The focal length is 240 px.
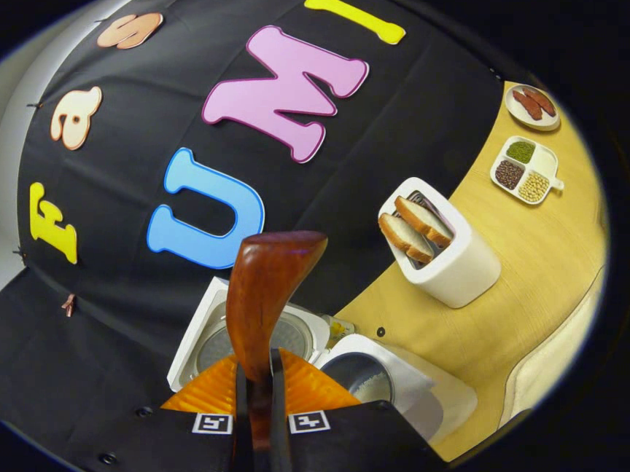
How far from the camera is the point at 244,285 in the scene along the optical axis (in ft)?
0.270

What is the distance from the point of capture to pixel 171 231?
1.799ft

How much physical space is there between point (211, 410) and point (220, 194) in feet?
1.804

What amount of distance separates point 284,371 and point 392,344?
44.2 cm

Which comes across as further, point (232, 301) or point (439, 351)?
point (439, 351)

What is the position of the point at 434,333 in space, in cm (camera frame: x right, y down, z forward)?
(25.0, 20.4, 37.8)

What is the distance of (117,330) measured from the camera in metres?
0.554

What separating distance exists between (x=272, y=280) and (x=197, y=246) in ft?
1.906

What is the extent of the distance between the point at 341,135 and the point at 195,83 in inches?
15.12

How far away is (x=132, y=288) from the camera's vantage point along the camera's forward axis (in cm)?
55.6

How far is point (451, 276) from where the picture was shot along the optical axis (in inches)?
11.33

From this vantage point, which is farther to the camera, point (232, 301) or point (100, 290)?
point (100, 290)

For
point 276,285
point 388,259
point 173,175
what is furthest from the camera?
point 388,259

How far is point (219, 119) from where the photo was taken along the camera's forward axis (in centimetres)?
45.2

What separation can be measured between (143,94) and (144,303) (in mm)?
736

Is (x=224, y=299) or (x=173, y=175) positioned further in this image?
(x=173, y=175)

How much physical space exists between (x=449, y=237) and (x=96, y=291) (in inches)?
38.15

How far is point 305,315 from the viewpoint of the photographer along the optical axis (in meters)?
0.325

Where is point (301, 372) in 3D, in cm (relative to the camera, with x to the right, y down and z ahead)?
(-0.2, 8.0, 10.3)

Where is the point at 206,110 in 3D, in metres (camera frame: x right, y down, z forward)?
(-0.231, -0.346, 0.435)

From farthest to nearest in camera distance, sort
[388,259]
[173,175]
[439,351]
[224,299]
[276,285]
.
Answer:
1. [388,259]
2. [173,175]
3. [439,351]
4. [224,299]
5. [276,285]

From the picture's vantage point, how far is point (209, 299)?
0.854ft

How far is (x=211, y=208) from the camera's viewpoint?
0.549m
